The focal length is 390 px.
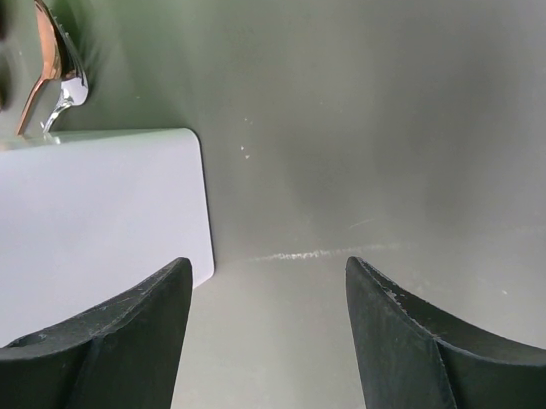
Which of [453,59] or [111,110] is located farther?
[111,110]

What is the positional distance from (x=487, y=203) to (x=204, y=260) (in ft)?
0.489

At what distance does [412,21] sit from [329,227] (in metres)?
0.095

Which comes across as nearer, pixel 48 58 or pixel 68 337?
pixel 68 337

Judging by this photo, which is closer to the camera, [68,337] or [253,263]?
[68,337]

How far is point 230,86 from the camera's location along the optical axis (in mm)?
199

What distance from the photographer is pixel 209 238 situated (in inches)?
9.06

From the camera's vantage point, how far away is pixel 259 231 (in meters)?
0.214

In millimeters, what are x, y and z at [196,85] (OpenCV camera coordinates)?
(-41, -63, 209)

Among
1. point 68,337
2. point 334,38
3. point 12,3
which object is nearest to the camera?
point 68,337

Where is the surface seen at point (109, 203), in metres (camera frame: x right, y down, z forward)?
(-0.071, 0.000, 0.170)

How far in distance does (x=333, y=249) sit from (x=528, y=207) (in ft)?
0.277

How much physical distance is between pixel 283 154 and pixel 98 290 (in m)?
0.105

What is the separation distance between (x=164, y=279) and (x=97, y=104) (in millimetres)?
183

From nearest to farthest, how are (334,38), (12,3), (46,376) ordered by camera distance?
(46,376), (334,38), (12,3)

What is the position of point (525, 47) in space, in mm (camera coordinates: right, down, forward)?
(87, -54, 133)

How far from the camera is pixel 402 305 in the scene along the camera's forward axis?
0.096 meters

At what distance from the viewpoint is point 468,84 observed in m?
0.145

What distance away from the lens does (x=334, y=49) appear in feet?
0.548

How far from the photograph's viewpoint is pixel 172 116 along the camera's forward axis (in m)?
0.224

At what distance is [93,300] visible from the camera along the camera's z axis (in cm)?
16.8

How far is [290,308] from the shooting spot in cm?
21.7

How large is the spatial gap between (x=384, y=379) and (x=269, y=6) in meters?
0.158
